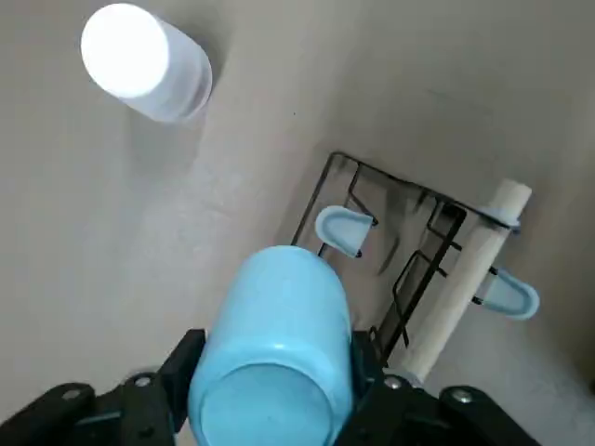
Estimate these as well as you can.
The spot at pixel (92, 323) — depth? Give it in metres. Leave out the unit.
0.350
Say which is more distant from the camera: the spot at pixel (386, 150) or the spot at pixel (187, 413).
spot at pixel (386, 150)
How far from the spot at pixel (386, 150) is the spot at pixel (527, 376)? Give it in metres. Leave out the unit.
0.270
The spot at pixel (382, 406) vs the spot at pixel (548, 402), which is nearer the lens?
spot at pixel (382, 406)
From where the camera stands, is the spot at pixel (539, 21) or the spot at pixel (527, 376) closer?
spot at pixel (539, 21)
